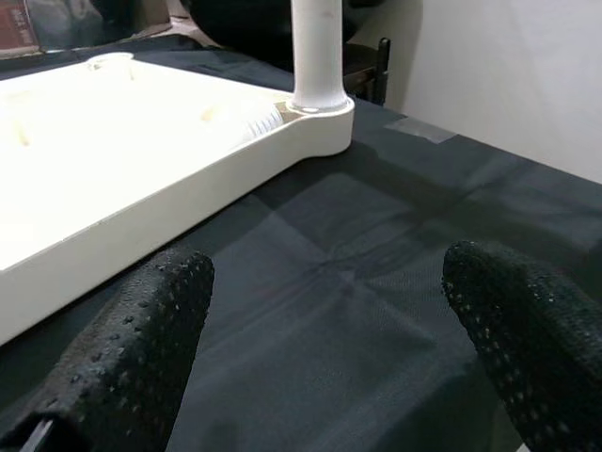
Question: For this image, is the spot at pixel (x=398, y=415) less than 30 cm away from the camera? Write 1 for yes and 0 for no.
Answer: 1

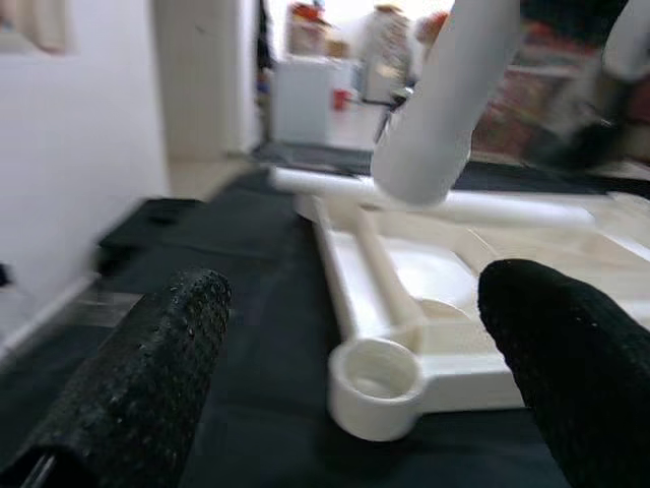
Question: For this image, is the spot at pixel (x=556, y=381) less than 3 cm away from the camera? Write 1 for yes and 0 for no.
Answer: 0

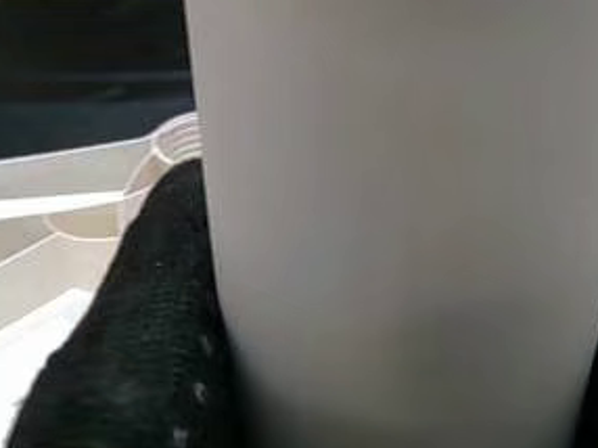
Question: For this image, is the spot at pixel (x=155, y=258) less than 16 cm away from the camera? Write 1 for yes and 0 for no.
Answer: 1

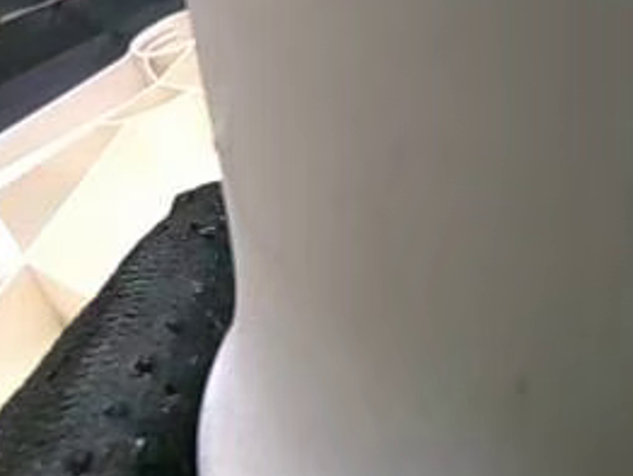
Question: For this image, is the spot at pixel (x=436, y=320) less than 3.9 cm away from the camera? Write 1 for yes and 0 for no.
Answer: 0

